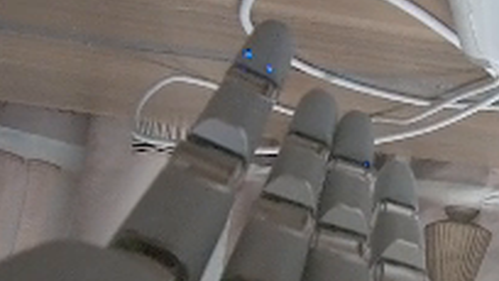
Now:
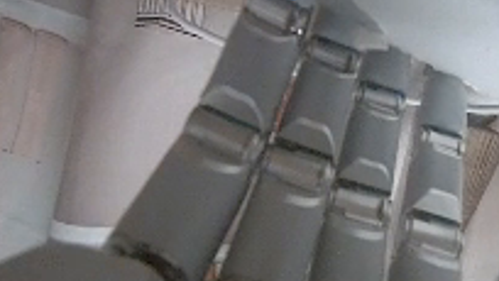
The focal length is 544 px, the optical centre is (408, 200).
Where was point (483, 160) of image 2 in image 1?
[470, 252]
